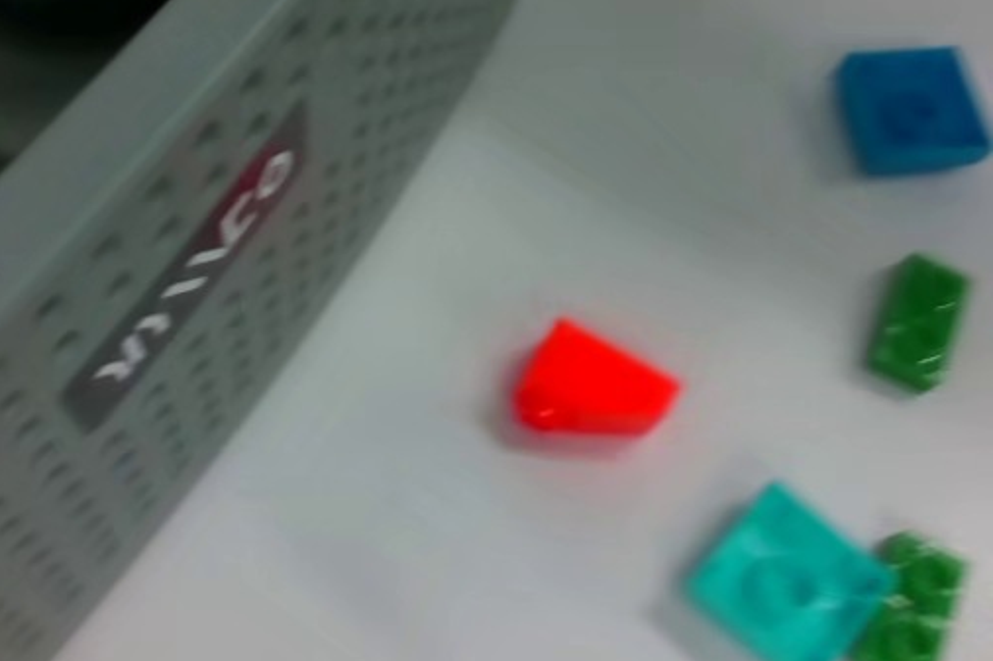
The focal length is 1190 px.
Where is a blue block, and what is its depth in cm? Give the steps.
Pixel: (785, 581)
Opposite edges: (744, 643), (837, 532)
Size in pixels = √((837 − 744)² + (643 − 532)²) = 145 px
Real size ≈ 3.3 cm
Distance from the camera = focal length × real size / size in pixels = 1190 × 3.3 / 145 = 27.1 cm
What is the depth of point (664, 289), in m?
0.297
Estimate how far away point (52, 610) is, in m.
0.216
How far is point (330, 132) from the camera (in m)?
0.199
